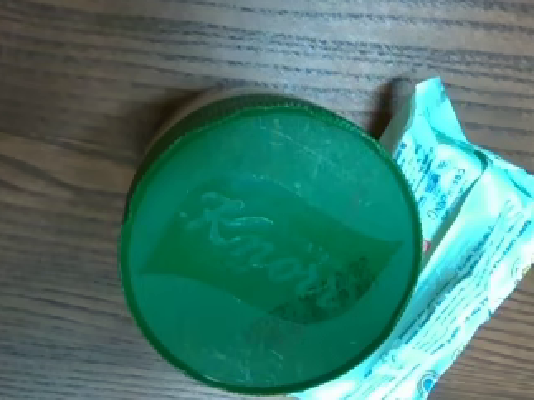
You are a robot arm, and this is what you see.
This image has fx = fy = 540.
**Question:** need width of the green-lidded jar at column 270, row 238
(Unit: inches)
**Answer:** 2.5 inches.

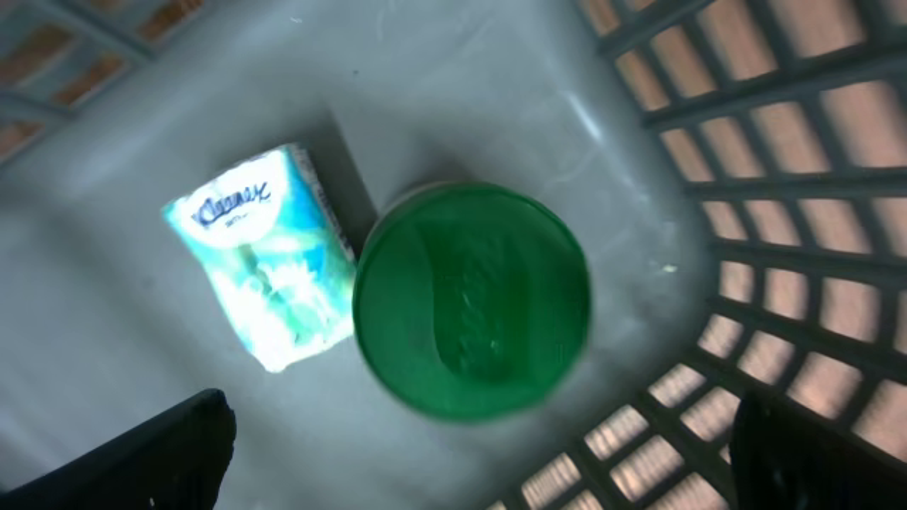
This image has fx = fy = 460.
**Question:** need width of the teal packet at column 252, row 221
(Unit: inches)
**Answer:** 2.0 inches.

